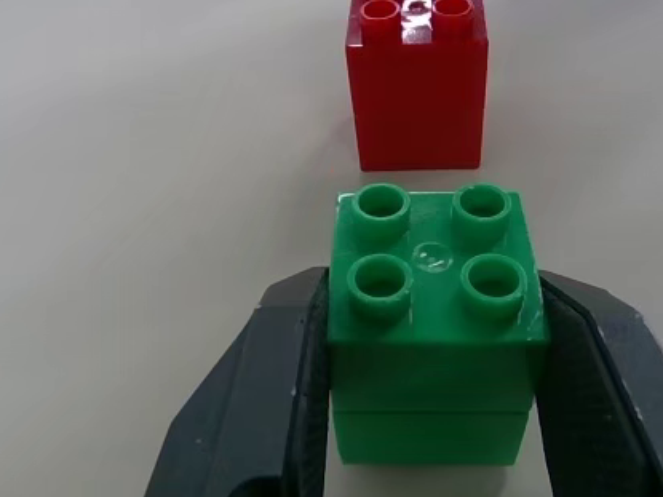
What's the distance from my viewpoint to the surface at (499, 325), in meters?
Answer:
0.080 meters
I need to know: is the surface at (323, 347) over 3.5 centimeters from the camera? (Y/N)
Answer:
Y
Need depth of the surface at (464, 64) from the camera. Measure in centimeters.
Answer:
14.3 centimeters
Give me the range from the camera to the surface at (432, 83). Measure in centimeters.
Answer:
14.8 centimeters
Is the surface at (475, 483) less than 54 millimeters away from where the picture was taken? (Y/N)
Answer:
N
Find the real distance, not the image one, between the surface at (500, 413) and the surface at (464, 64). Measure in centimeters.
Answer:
8.5 centimeters
